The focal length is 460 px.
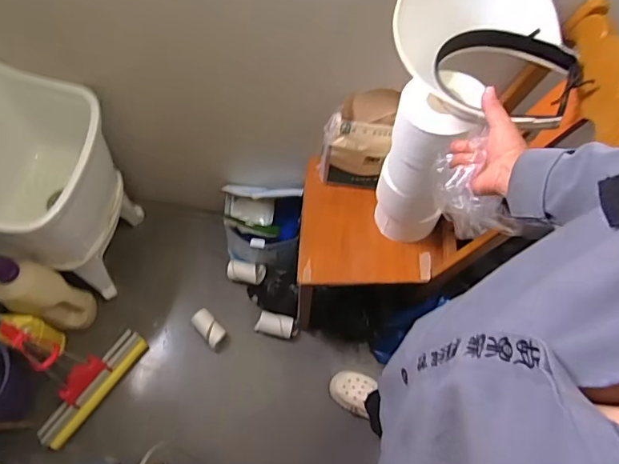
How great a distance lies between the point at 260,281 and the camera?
1.41 metres

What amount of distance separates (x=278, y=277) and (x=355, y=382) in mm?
382

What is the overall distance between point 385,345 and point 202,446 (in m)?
0.59

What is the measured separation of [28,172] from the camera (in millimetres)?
1123

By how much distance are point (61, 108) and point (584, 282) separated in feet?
4.04

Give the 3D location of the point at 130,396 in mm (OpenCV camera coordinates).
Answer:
(-526, 483, 1242)

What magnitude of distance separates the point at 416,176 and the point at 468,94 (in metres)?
0.15

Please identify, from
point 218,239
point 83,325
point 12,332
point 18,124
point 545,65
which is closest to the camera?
point 545,65

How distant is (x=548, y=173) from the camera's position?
547 millimetres

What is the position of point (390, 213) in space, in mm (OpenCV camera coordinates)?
(166, -36, 1008)

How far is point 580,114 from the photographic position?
741 millimetres

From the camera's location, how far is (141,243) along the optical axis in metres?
1.51

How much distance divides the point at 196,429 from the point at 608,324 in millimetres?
1208

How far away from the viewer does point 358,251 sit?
1109 millimetres

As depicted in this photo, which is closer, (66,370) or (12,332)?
(12,332)

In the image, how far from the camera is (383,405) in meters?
0.62

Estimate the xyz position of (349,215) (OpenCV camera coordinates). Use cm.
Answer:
(9.2, -3.6, 114.7)

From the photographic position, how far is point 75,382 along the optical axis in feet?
3.73

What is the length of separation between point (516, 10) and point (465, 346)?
625mm

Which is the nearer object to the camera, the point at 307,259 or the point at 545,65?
the point at 545,65

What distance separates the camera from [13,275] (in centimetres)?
103.8

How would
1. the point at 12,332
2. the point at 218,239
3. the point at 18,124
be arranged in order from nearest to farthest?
1. the point at 12,332
2. the point at 18,124
3. the point at 218,239

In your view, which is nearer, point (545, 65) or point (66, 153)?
point (545, 65)
